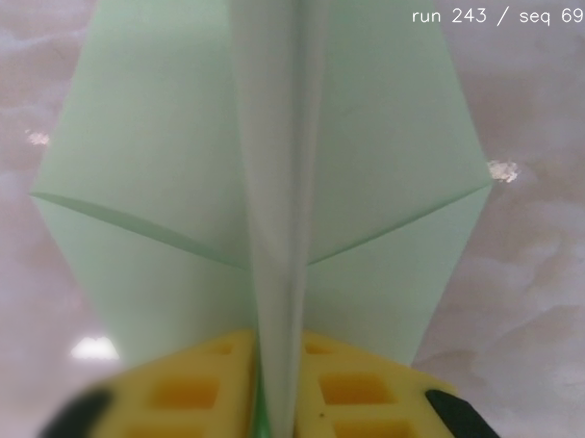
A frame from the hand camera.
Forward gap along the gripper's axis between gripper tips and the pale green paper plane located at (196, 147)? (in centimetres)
1.7
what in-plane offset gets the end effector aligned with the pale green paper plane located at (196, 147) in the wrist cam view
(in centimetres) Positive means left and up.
1.6, 4.2
